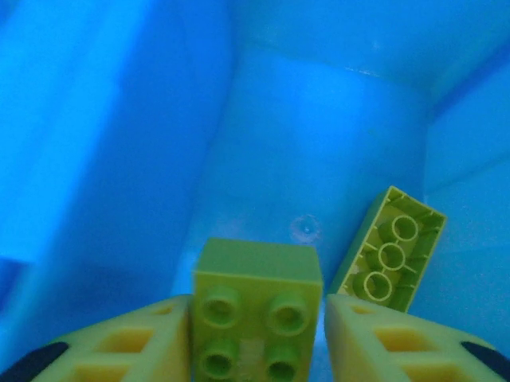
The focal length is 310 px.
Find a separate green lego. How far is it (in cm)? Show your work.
Location: (259, 290)
Edges: (192, 309), (316, 318)
Apparent span = sqrt((316 - 192)^2 + (318 - 309)^2) = 124 px
Physical span ≈ 3.1 cm
Distance = focal length * physical span / apparent span = 310 * 3.1 / 124 = 7.8 cm
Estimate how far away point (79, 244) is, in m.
0.073
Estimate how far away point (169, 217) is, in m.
0.131
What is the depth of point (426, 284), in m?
0.159
